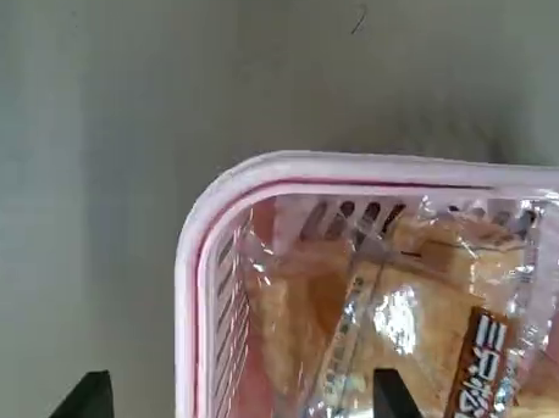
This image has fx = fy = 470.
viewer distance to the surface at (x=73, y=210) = 0.337 metres.
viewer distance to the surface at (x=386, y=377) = 0.136 metres.
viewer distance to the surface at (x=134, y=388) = 0.364 metres.
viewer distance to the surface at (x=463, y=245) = 0.262 metres.
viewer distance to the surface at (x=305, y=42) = 0.312 metres.
